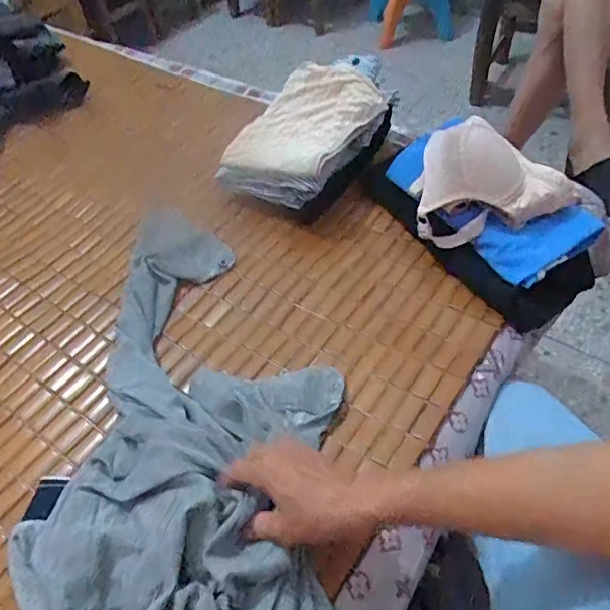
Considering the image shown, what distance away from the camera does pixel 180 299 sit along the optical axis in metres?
0.696

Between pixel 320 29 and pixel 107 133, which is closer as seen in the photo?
pixel 107 133

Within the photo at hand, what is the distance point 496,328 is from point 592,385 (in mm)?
581

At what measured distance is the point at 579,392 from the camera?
3.509ft

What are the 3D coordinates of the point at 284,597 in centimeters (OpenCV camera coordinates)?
(-1.6, 22.5, 43.3)

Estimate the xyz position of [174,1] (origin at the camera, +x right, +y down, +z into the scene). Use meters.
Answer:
(-0.516, -1.202, 2.228)

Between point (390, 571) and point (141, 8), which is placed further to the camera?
point (141, 8)

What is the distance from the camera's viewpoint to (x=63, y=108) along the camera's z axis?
103.6 centimetres

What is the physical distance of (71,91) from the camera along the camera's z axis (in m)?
1.015

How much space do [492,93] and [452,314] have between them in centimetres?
124.5

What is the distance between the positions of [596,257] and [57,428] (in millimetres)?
1112

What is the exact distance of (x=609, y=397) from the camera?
104.7 cm

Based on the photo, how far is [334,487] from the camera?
1.355 ft

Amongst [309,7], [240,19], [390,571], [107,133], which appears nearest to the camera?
[390,571]

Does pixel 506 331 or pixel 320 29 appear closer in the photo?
pixel 506 331

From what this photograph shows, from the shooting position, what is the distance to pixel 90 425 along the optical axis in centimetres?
60.4

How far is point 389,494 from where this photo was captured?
39.6 centimetres

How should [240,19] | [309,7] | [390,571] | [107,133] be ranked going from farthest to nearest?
1. [240,19]
2. [309,7]
3. [107,133]
4. [390,571]

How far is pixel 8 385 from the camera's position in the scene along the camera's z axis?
0.638m

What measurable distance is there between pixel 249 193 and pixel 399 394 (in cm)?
36.7

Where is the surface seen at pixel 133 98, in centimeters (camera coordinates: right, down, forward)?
(-31.1, -37.5, 102.1)

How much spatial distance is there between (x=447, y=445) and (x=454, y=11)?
1.880 m

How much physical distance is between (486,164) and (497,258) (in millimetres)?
105
